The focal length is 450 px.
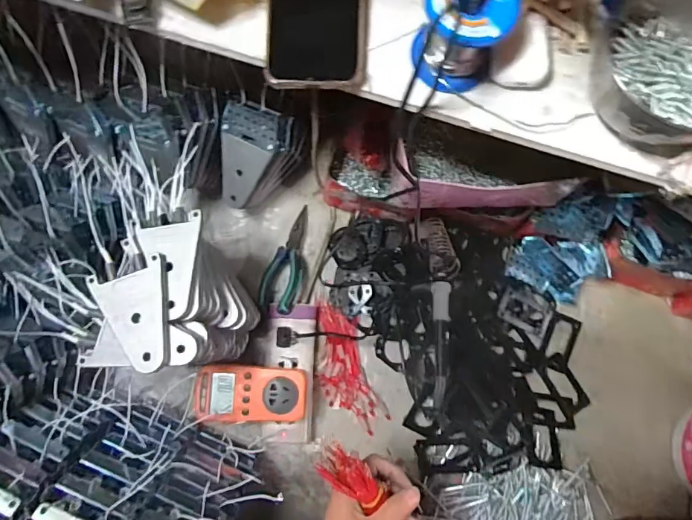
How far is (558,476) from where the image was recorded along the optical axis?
22.03 inches

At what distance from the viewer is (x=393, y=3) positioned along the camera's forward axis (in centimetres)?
37.3

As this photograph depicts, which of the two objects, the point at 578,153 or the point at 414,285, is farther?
the point at 414,285

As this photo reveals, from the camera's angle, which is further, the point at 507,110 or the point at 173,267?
the point at 173,267

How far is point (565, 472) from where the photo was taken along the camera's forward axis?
22.22 inches

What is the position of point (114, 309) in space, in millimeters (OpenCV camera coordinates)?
(-210, 45, 410)

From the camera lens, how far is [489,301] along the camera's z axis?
61.0 centimetres

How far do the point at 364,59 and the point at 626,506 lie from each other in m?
0.62

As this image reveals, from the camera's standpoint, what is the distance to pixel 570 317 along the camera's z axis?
0.61 meters

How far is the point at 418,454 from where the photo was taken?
1.861 feet

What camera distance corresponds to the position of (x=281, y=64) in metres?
0.42

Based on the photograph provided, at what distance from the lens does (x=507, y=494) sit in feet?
1.80

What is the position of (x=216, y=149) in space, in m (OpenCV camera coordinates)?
(-0.163, -0.138, 0.567)

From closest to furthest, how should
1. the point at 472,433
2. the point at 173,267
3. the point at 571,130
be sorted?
the point at 571,130 → the point at 173,267 → the point at 472,433

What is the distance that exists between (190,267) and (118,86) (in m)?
0.20

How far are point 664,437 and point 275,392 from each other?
19.63 inches

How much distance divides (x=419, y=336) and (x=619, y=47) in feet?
1.28

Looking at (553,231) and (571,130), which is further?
(553,231)

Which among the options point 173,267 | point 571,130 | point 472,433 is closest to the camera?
point 571,130

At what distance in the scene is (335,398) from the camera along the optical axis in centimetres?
58.7

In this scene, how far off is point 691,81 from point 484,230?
1.048 ft

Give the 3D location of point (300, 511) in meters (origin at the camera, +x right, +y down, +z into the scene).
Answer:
(-0.056, 0.306, 0.551)

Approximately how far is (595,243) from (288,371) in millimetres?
417
